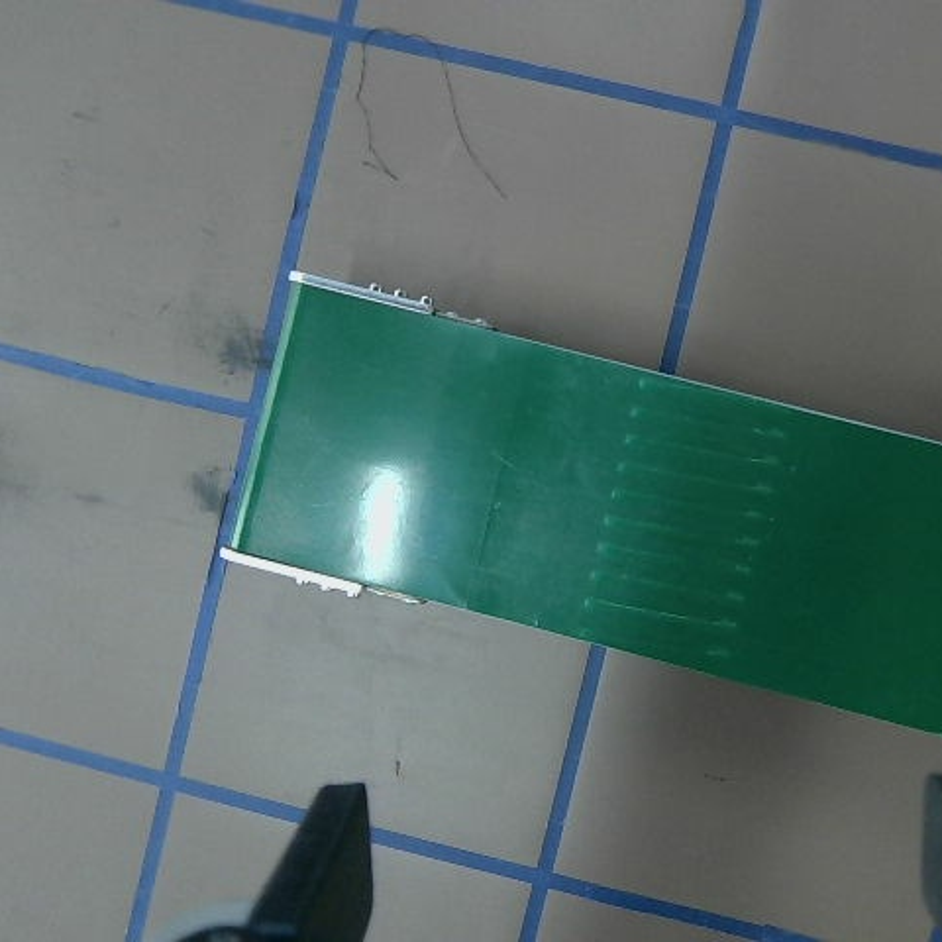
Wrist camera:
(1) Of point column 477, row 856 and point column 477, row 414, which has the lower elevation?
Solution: point column 477, row 856
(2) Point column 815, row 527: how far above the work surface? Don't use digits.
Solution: seventy-four millimetres
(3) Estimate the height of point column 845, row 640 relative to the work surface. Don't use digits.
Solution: seventy-five millimetres
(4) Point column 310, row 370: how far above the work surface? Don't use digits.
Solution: seventy-one millimetres
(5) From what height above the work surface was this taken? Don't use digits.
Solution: five hundred fifty-six millimetres
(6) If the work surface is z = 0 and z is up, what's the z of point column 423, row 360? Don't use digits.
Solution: seventy-two millimetres
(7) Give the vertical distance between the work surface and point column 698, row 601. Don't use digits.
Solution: seventy-four millimetres
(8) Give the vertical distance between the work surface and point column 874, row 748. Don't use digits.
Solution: zero millimetres
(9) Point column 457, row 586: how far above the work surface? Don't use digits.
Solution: seventy-two millimetres
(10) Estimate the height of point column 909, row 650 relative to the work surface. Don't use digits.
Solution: seventy-four millimetres
